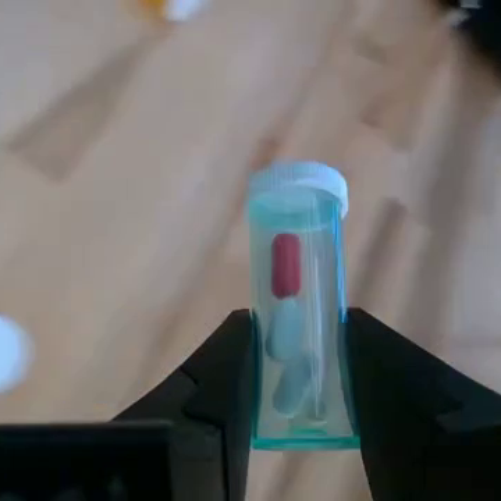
From the image, the width of the green bottle is estimated at 2cm.
Physically, the green bottle is about 6cm in length.
The depth of the green bottle is 10cm.
